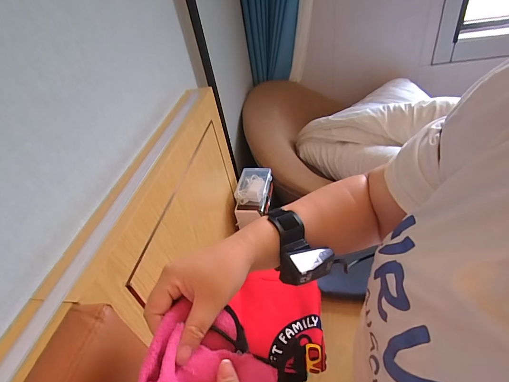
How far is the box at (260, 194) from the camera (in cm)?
95.9
